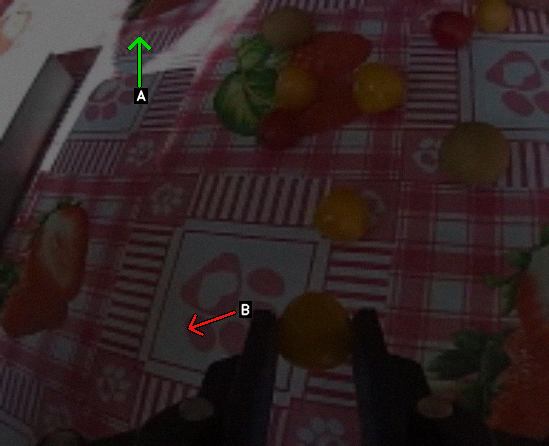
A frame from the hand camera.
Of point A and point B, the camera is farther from point A.
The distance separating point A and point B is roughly 22.1 centimetres.
